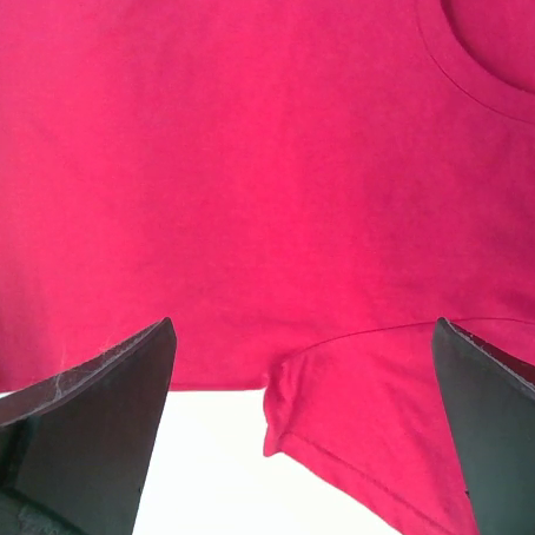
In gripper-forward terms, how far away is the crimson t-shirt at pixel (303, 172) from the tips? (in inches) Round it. 7 inches
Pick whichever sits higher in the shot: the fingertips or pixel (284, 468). the fingertips
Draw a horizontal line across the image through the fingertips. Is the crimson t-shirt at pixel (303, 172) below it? no
